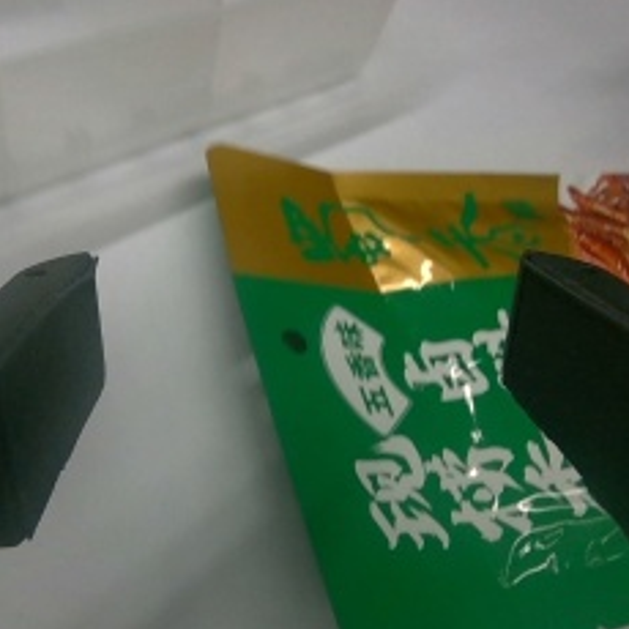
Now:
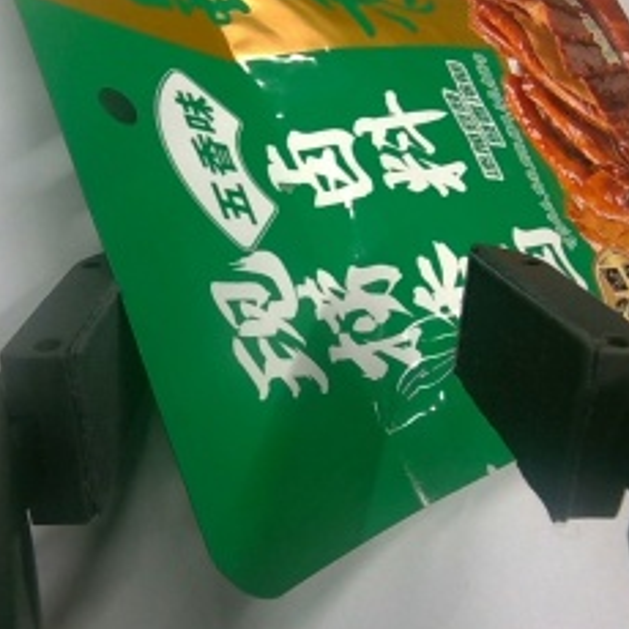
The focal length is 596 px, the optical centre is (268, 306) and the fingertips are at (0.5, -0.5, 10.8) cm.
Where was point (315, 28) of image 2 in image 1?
[441, 265]
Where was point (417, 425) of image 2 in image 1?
[531, 581]
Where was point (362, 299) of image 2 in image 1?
[480, 474]
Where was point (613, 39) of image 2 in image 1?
out of view
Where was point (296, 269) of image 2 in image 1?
[425, 449]
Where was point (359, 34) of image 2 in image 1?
[476, 267]
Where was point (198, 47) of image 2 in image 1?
[352, 287]
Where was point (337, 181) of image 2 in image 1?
[460, 381]
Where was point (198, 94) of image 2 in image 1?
[351, 321]
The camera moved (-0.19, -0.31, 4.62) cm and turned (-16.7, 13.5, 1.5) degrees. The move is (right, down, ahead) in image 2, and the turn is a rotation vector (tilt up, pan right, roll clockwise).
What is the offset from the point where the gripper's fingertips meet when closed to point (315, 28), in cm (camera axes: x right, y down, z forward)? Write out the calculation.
Match in image 1: (441, 265)
Lens distortion: small
Corrected for the turn = (441, 265) rotated by (16.7, -13.5, -1.5) degrees = (298, 83)
Parallax in y = 83 - 28 = 55 px
Pixels from centre = 83 - 306 = -223 px
Depth = (focal length · move down - pixels from centre · move ahead) / parallax = (596 · (-0.31) - (-223) · 4.62) / 55 = (-184.76 - (-1030.26)) / 55 = 845.5 / 55 = 15.4 cm
Right of the camera = (x - centre x) · depth / focal length = (315 - 268) · 15.4 / 596 = 1.2 cm
Down from the camera = (y - centre y) · depth / focal length = (28 - 306) · 15.4 / 596 = -7.2 cm
Offset = (right, down, depth) - fingertips = (1.2, -7.2, 15.4) - (0.5, -0.5, 10.8) = (0.7, -6.7, 4.6) cm
Is that point where the fingertips would close? no
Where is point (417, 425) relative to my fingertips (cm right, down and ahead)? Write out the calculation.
Match in image 1: (531, 581)
Lens distortion: small
Corrected for the turn = (531, 581) rotated by (16.7, -13.5, -1.5) degrees = (366, 375)
Parallax in x = 366 - 417 = -51 px
Pixels from centre = 366 - 268 = 98 px
Depth = (focal length · move right - pixels from centre · move ahead) / parallax = (596 · (-0.19) - 98 · 4.62) / (-51) = (-113.24 - 452.76) / (-51) = -566 / (-51) = 11.1 cm
Right of the camera = (x - centre x) · depth / focal length = (417 - 268) · 11.1 / 596 = 2.8 cm
Down from the camera = (y - centre y) · depth / focal length = (425 - 306) · 11.1 / 596 = 2.2 cm
Offset = (right, down, depth) - fingertips = (2.8, 2.2, 11.1) - (0.5, -0.5, 10.8) = (2.3, 2.7, 0.3) cm
Is that point where the fingertips would close? no
